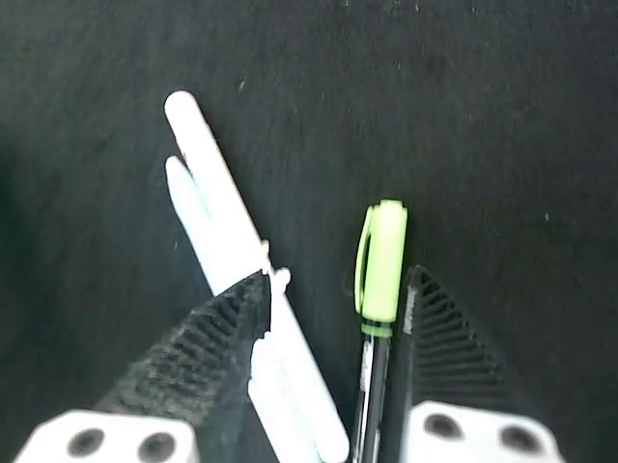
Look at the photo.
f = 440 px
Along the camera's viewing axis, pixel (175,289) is 6.7 inches out.
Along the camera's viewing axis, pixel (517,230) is 6.5 inches out.
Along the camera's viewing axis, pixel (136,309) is 6.7 inches out.
